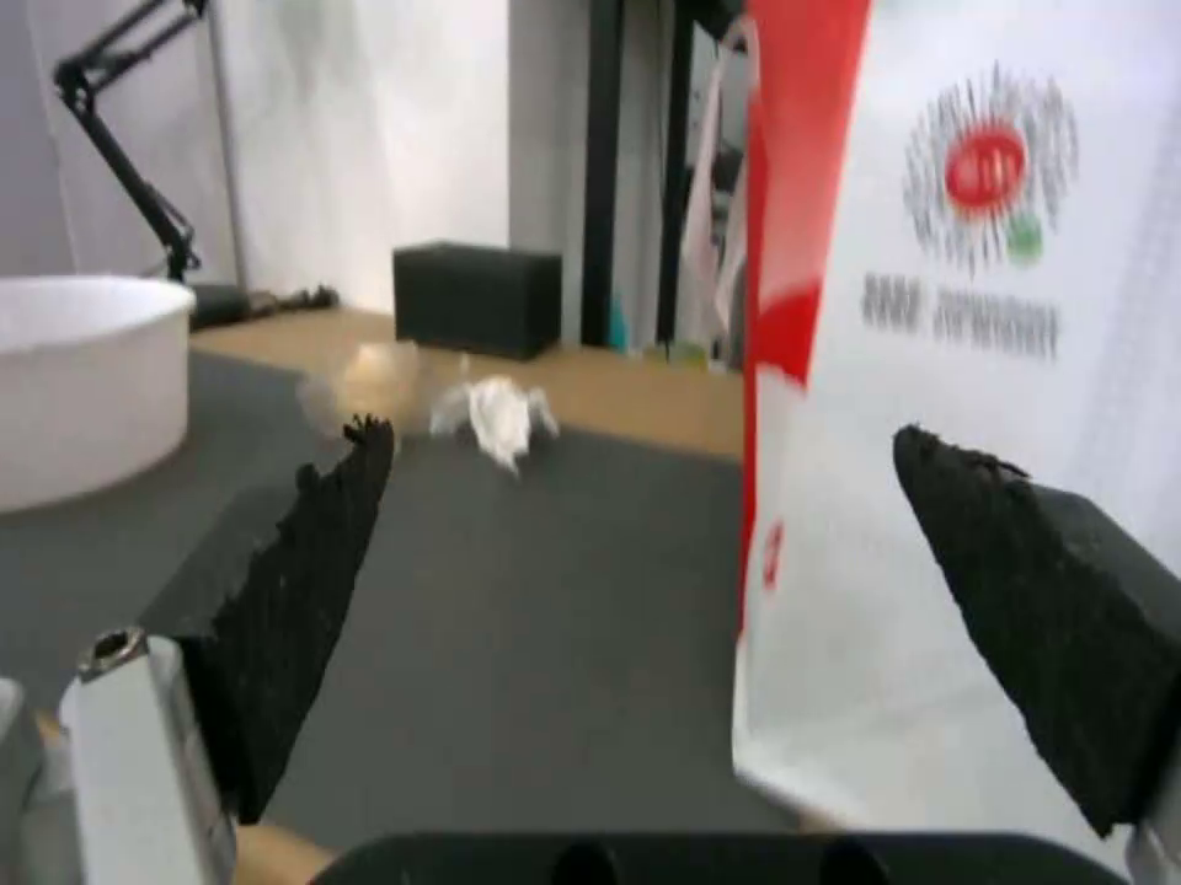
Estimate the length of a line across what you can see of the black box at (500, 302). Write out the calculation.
Physical size ≈ 22.2 cm
Edge pixels: (395, 292), (559, 308)
Size in pixels = sqrt((559 - 395)^2 + (308 - 292)^2) = 165 px
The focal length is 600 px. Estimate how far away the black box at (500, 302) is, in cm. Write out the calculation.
Depth = focal length * physical size / size in pixels = 600 * 22.2 / 165 = 80.7 cm
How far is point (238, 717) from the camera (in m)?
0.07
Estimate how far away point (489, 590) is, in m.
0.36
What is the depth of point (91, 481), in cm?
42.2
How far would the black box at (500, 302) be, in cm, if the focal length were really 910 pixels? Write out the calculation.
Depth = focal length * physical size / size in pixels = 910 * 22.2 / 165 = 122.4 cm
